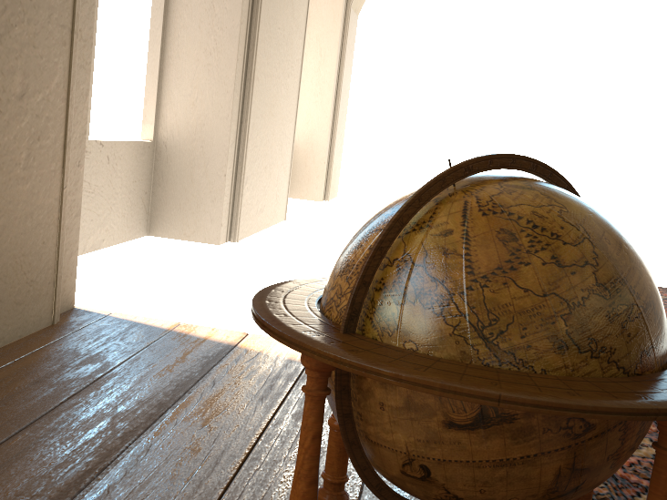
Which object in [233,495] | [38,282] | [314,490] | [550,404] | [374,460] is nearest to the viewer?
[550,404]

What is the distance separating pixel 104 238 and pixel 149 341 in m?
3.52

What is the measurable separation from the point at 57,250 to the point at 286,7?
6835 millimetres

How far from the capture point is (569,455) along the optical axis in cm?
184

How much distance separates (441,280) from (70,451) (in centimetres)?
219

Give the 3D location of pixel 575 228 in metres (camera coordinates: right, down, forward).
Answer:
(0.56, -0.05, 1.92)

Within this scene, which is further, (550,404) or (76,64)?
(76,64)

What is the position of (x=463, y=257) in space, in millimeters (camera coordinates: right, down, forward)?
(293, 16, 1853)

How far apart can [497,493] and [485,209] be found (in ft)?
2.17

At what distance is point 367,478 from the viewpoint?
2040mm

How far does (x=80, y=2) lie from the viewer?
508 cm

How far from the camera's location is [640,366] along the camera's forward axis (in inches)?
73.7

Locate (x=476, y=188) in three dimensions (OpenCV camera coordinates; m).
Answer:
(0.35, -0.15, 2.01)

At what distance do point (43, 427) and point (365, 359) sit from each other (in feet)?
7.84

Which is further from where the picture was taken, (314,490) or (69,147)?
(69,147)

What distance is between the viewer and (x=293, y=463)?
11.7ft

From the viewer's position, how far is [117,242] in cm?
876

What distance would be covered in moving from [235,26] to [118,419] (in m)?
6.39

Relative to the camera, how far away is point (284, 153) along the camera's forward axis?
1227cm

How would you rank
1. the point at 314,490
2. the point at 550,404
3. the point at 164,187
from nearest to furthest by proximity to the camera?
1. the point at 550,404
2. the point at 314,490
3. the point at 164,187

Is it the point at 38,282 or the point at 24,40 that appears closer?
the point at 24,40

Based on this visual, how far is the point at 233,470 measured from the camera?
3.40 m

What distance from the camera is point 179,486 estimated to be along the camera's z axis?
10.4 feet
